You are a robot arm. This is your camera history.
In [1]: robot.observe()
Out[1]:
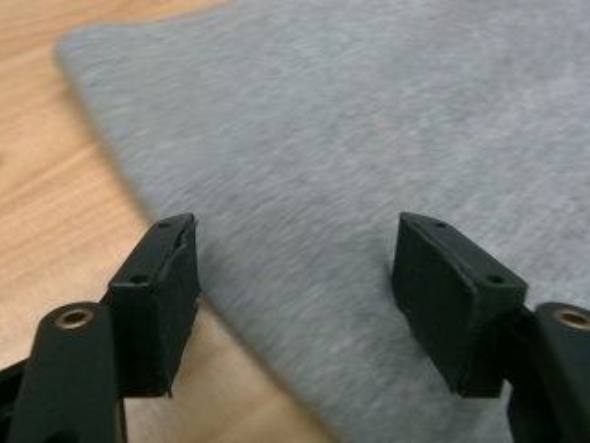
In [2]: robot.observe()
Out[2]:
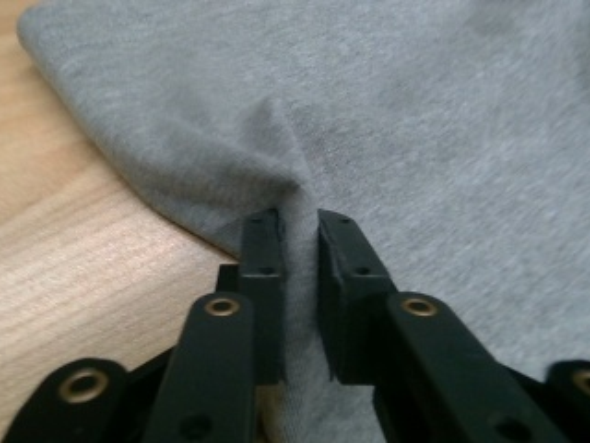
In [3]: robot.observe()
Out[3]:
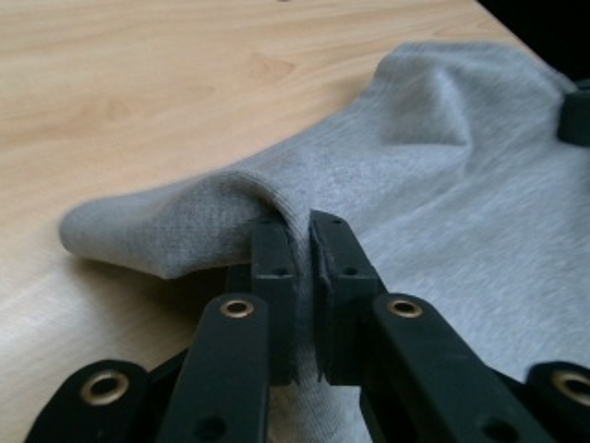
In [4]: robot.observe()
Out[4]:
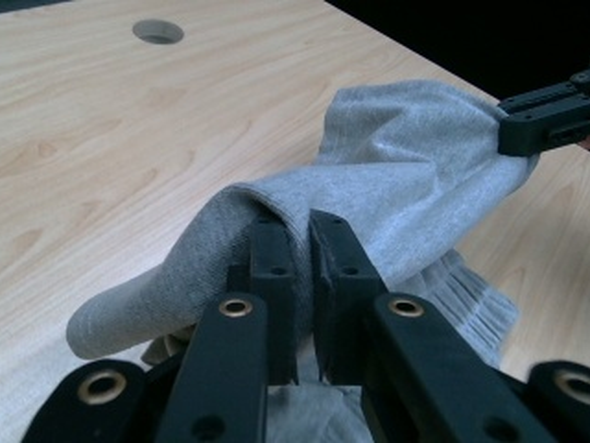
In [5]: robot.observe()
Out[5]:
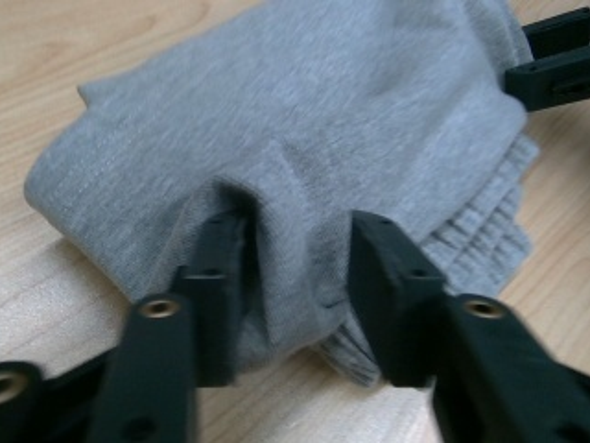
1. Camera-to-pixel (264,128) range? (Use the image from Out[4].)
Roughly 0.330 m from the viewpoint.
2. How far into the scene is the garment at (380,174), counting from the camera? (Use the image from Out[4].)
Somewhere near 0.170 m.
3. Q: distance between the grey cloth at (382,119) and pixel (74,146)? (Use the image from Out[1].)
Best guess: 0.102 m.
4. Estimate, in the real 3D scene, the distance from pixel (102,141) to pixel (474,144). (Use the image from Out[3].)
They're about 0.188 m apart.
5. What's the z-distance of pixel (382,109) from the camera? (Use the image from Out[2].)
0.134 m or so.
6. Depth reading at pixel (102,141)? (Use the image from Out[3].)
About 0.185 m from the camera.
